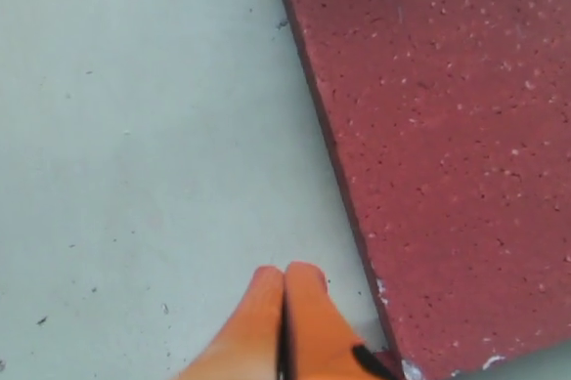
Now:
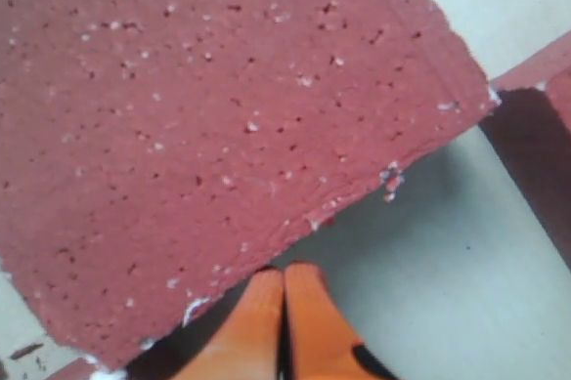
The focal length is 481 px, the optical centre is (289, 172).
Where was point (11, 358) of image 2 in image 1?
hidden
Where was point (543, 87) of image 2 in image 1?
out of view
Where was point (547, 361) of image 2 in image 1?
out of view
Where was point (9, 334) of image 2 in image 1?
hidden
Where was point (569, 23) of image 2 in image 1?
out of view
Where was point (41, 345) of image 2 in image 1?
hidden
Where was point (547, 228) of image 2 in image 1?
out of view
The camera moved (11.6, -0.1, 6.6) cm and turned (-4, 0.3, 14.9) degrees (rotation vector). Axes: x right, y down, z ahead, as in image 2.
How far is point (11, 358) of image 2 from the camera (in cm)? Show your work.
In image 1: hidden, so can't triangulate
Depth ≈ 16.6 cm
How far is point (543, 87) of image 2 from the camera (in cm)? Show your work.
In image 1: out of view, so can't triangulate
Depth ≈ 11.3 cm
